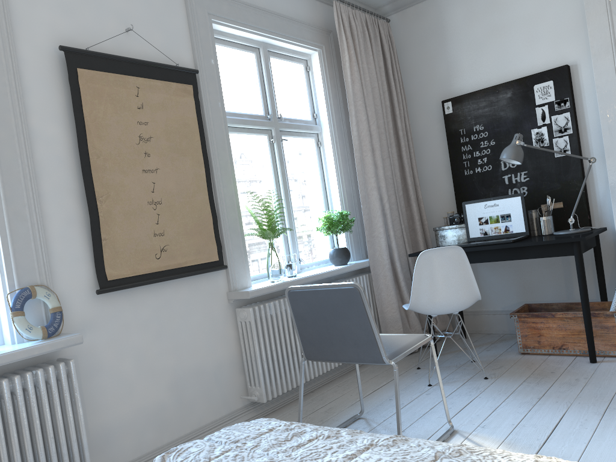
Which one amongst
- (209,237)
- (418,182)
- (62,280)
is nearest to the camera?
(62,280)

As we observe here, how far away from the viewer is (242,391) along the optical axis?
10.1 ft

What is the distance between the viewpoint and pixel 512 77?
157 inches

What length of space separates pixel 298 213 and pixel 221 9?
141 centimetres

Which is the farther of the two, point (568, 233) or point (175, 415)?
point (568, 233)

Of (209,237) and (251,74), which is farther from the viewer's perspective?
(251,74)

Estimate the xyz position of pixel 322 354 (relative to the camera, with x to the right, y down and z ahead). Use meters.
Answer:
(0.06, 0.51, 2.41)

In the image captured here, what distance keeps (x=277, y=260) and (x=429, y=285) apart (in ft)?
3.02

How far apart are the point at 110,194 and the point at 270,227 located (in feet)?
3.40

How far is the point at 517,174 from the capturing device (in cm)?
399

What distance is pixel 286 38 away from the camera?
369 centimetres

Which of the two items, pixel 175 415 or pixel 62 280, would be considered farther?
pixel 175 415

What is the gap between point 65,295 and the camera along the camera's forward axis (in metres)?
2.34

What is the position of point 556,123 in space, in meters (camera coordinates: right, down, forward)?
(1.76, -0.84, 3.79)

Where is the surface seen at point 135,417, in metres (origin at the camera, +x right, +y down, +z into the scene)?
(-0.82, 0.84, 2.54)

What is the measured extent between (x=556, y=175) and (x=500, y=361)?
1.40 meters

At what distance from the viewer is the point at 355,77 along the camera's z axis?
12.8 ft

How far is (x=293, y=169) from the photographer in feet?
12.5

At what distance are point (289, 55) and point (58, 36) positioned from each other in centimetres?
179

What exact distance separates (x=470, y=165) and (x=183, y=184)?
239cm

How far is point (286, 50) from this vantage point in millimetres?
3821

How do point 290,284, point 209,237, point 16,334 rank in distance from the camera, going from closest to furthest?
point 16,334
point 209,237
point 290,284

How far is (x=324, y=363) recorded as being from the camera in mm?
3439
